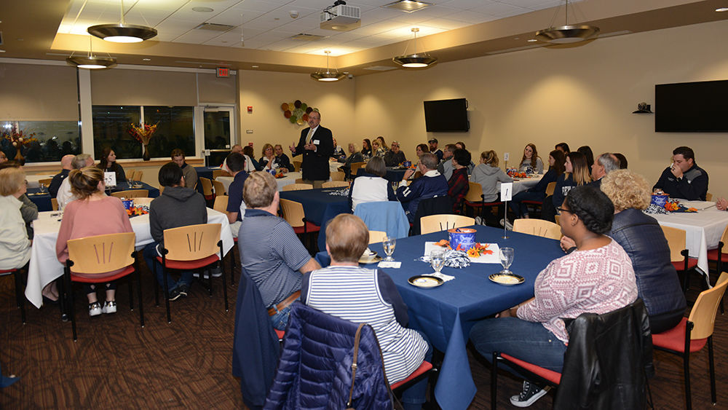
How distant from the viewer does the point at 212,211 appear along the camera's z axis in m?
5.22

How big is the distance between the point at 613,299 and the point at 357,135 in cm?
1258

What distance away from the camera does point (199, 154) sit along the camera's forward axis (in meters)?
12.9

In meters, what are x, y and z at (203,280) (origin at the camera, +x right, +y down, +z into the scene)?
(-1.70, 0.80, 5.36)

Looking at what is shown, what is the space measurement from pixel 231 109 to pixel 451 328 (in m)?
11.8

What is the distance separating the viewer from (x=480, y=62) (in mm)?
10664

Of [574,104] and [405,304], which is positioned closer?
[405,304]

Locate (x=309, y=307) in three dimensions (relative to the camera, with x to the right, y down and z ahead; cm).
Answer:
(-22, 42, 205)

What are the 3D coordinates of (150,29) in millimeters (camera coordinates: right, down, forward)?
(-2130, -1749, 5059)

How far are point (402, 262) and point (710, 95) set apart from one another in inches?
260

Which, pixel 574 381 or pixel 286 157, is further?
pixel 286 157

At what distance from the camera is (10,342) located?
3.92m

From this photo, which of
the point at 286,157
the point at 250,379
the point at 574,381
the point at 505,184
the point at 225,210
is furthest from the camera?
the point at 286,157

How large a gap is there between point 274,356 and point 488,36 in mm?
7260

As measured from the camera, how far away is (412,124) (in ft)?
41.6

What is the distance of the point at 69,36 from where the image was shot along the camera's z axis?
29.7 ft

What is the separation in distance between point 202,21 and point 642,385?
310 inches

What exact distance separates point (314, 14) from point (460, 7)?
218cm

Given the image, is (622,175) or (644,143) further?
(644,143)

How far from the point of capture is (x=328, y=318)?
6.45 feet

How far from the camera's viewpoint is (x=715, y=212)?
4.79 m

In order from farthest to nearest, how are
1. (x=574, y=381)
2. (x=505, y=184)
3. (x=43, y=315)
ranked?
(x=43, y=315)
(x=505, y=184)
(x=574, y=381)

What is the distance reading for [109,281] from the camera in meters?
3.98
